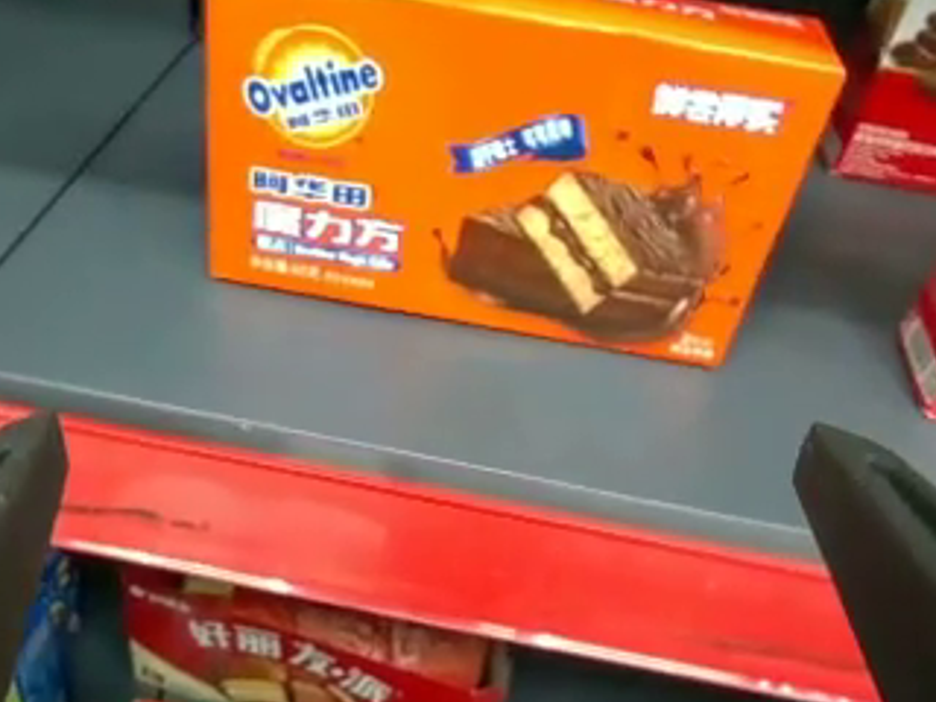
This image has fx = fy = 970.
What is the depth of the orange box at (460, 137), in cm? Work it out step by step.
Physical size ~ 17.6 cm
Edges: (209, 92), (791, 197)
Apparent size = sqrt((791 - 209)**2 + (197 - 92)**2) = 591 px
Depth = focal length * physical size / apparent size = 970 * 17.6 / 591 = 28.9 cm
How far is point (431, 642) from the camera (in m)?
0.593
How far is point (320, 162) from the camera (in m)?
0.299
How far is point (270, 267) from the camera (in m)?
0.328
